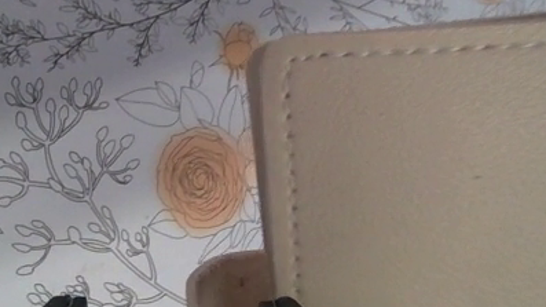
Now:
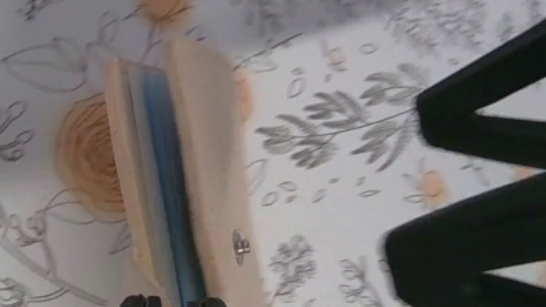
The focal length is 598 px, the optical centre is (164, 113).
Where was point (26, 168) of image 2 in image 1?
[134, 190]
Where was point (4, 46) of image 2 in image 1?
[118, 87]
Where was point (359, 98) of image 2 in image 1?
hidden
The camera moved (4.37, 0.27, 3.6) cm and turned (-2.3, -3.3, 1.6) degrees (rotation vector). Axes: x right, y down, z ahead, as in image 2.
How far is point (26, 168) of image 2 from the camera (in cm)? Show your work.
In image 1: (134, 190)
Lens distortion: small
With the camera's turn undone = (134, 190) rotated by (2.3, 3.3, -1.6) degrees = (170, 166)
Parallax in x = 170 − 26 = 144 px
Pixels from centre = 170 − 164 = 6 px
Depth = (focal length × move right − pixels from centre × move ahead) / parallax = (598 × 4.37 − 6 × 3.6) / 144 = (2613.26 − 21.6) / 144 = 2591.66 / 144 = 18.0 cm
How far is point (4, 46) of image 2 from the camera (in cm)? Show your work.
In image 1: (118, 87)
Lens distortion: small
With the camera's turn undone = (118, 87) rotated by (2.3, 3.3, -1.6) degrees = (151, 64)
Parallax in x = 151 − 4 = 147 px
Pixels from centre = 151 − 164 = -13 px
Depth = (focal length × move right − pixels from centre × move ahead) / parallax = (598 × 4.37 − (-13) × 3.6) / 147 = (2613.26 − (-46.8)) / 147 = 2660.06 / 147 = 18.1 cm
